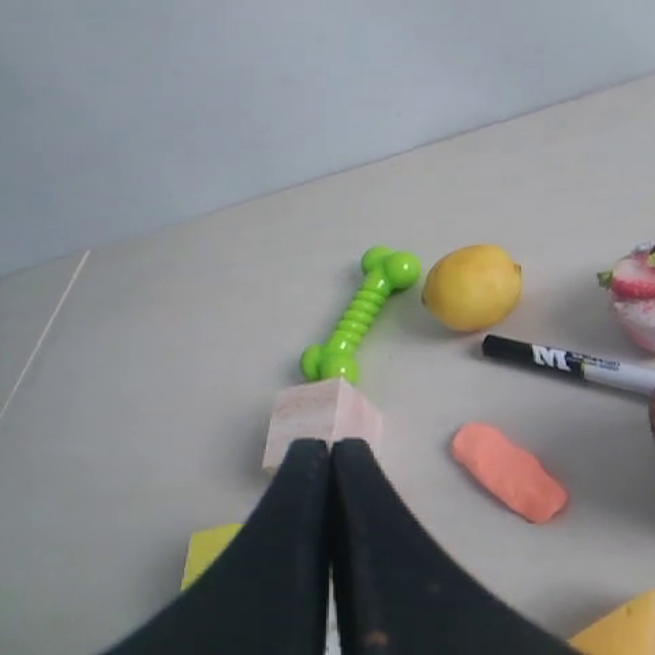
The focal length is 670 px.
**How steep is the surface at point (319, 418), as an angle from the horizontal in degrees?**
1

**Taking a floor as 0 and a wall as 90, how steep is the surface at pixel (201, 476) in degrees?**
0

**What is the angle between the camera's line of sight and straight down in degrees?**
50

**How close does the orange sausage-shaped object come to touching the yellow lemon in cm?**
6.7

